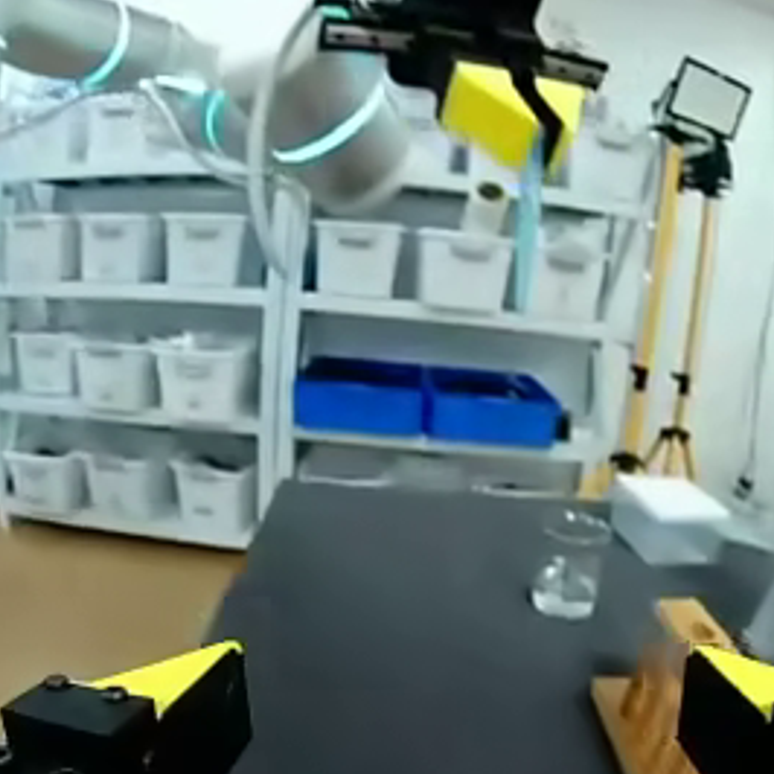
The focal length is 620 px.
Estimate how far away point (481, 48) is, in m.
0.224
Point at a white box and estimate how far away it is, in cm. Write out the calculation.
Pixel: (356, 251)
Opposite edges: (319, 256), (398, 260)
Apparent span = √((398 − 319)² + (260 − 256)²) = 79 px
Actual span ≈ 25.2 cm
Distance = focal length × actual span / apparent span = 620 × 25.2 / 79 = 197.8 cm
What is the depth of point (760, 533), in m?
0.732
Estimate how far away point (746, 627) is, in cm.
54.8
